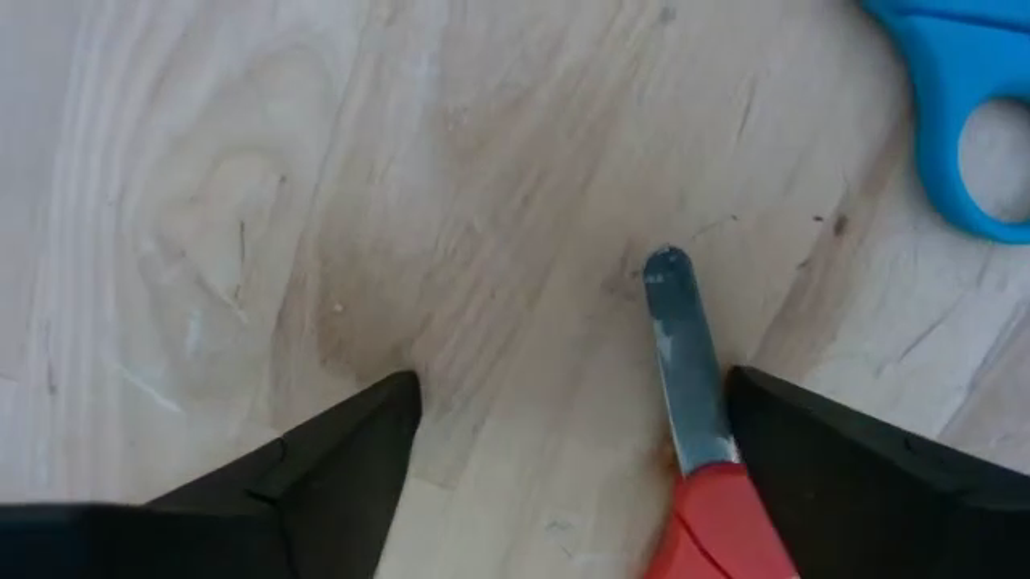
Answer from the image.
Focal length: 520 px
The blue scissors appears at a camera distance of 79 millimeters.
The length of the thin steel blade is about 41 millimeters.
The thin steel blade lies at roughly 94 millimeters from the camera.
